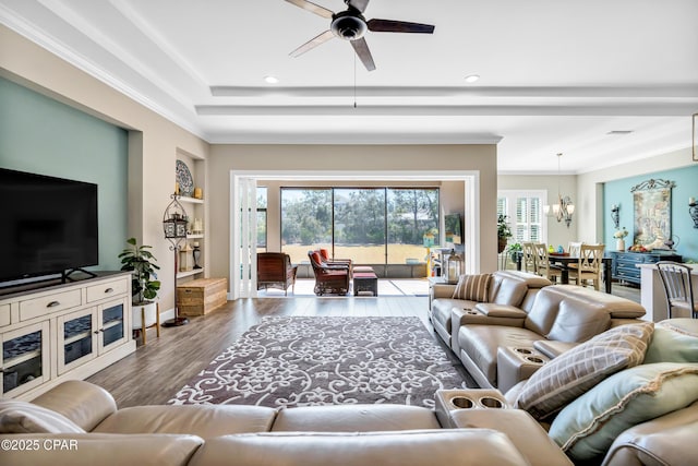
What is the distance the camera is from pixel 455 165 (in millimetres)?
5738

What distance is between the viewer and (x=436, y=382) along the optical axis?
2.62 metres

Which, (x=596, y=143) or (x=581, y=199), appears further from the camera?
(x=581, y=199)

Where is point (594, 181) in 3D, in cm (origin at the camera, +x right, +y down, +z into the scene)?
(642, -134, 826)

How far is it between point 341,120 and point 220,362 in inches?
144

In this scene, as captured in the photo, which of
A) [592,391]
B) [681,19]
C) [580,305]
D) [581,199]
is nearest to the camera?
[592,391]

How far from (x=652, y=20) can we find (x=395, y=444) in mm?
3998

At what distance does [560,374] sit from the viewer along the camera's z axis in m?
1.31

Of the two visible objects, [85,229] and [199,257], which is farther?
[199,257]

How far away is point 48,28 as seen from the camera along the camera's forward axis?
102 inches

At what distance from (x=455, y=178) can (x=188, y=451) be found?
6.05m

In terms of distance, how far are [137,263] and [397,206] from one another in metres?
7.00

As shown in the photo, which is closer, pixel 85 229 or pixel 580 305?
pixel 580 305

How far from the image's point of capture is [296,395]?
2.43m

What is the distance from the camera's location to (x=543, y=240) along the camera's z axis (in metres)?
8.87

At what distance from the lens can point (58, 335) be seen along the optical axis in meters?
2.47

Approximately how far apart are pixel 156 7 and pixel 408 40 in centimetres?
221

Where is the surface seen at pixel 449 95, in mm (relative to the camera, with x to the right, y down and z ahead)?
(1322, -1801, 4148)

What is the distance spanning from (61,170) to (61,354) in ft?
5.67

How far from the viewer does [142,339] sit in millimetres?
3559

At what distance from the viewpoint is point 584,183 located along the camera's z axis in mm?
8656

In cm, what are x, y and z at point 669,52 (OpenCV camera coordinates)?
(329, -185, 325)

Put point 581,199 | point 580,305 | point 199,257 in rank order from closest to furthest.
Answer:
point 580,305
point 199,257
point 581,199
